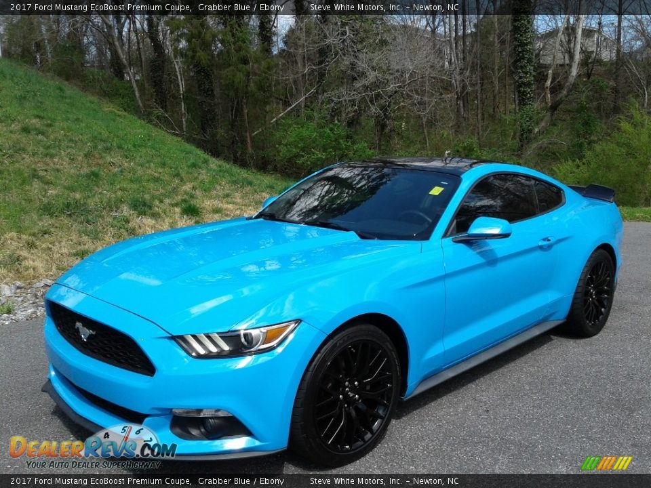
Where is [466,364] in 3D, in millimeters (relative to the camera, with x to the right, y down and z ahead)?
(900, 770, 3652)

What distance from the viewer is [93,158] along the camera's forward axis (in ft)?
40.2

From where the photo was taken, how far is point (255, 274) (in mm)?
2881

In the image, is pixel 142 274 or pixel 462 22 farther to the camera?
pixel 462 22

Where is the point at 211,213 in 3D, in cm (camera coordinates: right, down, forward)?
(-213, -56, 1068)

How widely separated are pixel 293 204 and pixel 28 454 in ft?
7.89

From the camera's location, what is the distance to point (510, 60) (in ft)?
118

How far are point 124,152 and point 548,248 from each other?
11003 millimetres

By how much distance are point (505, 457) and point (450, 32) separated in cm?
2763

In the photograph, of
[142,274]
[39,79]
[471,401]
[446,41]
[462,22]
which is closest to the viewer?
[142,274]

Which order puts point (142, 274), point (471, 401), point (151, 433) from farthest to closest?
point (471, 401) > point (142, 274) > point (151, 433)

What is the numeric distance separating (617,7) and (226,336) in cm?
4056

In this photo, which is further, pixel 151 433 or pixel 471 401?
pixel 471 401

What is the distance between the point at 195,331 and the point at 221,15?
71.7 feet

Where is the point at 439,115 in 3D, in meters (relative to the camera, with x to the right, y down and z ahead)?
(5.12, -5.76, 25.73)

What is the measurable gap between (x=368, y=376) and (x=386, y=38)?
63.4 feet

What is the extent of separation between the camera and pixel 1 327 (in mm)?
5184

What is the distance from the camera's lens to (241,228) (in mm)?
4039

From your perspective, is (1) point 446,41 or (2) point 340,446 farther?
(1) point 446,41

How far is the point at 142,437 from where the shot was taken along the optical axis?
8.29 feet

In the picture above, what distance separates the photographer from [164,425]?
252cm

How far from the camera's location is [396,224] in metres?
3.74

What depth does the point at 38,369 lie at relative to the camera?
4109 mm
